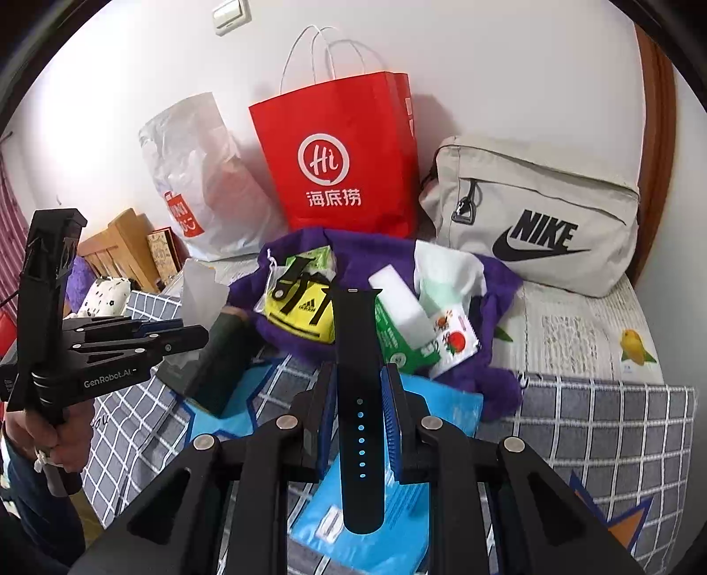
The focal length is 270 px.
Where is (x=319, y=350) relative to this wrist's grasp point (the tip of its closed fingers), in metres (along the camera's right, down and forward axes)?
(-0.041, 0.013, 0.138)

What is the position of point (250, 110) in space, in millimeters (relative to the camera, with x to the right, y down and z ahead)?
(-173, -305, 330)

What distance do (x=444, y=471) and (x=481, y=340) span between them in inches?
8.55

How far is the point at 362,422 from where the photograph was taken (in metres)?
0.109

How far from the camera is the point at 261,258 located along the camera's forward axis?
15.77 inches

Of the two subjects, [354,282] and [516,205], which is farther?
[354,282]

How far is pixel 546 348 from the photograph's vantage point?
10.14 inches

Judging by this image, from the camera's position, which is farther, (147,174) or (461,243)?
(147,174)

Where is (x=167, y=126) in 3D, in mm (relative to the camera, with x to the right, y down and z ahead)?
(-306, -278, 284)

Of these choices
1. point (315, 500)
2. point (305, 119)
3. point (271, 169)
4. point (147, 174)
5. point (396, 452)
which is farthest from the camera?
point (147, 174)

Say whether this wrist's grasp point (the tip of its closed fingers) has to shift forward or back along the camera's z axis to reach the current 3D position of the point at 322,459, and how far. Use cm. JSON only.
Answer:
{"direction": "back", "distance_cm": 6.0}

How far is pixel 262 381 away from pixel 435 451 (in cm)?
26.5

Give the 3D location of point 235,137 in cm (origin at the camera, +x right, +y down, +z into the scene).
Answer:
(-27.3, -36.0, 47.6)

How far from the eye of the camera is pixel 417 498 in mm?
138

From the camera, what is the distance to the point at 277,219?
489 millimetres

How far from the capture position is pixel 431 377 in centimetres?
25.5

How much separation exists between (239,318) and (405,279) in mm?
220

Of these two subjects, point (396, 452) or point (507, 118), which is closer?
point (396, 452)

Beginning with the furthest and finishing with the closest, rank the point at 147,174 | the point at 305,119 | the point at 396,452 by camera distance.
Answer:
1. the point at 147,174
2. the point at 305,119
3. the point at 396,452

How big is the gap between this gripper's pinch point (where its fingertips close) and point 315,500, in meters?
0.107

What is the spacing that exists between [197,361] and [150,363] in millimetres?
129

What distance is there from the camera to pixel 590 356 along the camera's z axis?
23.0 cm

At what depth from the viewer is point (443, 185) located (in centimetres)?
35.4

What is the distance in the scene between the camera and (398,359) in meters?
0.273

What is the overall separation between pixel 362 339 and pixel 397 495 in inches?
4.32

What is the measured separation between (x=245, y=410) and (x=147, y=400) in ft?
0.597

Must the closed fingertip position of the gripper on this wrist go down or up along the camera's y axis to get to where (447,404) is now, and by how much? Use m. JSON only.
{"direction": "down", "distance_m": 0.039}
